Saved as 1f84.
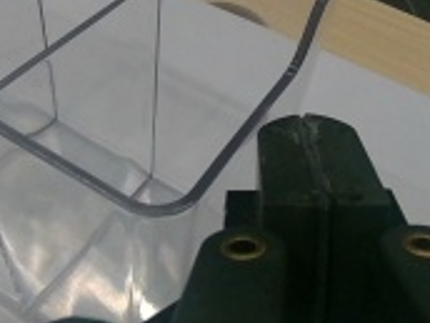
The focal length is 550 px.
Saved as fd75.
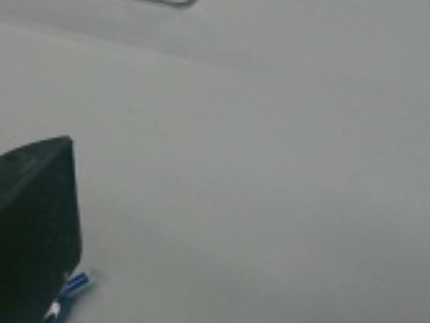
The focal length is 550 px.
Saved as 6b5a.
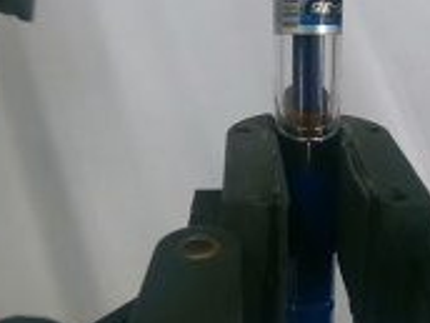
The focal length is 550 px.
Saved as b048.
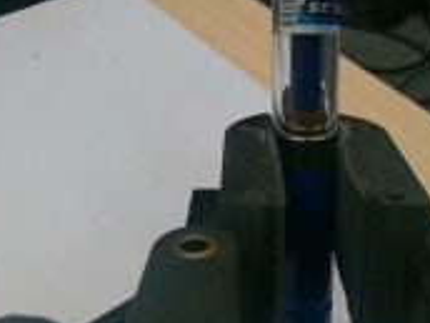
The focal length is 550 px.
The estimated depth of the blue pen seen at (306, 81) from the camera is 9.3 cm.
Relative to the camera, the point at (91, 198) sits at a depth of 31.4 cm.
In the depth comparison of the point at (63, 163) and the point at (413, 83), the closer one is the point at (63, 163).
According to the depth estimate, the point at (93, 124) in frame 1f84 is 20.4 cm from the camera.
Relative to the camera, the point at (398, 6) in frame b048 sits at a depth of 149.7 cm.
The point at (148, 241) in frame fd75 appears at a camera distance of 21.1 cm.
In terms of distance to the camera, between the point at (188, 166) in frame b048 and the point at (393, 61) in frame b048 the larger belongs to the point at (393, 61) in frame b048.
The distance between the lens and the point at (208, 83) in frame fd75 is 25.6 cm.
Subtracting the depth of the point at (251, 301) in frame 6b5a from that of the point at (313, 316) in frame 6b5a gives 2.4 cm.
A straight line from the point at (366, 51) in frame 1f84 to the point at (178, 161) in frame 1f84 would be 14.2 cm long.
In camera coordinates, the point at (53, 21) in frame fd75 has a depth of 30.4 cm.
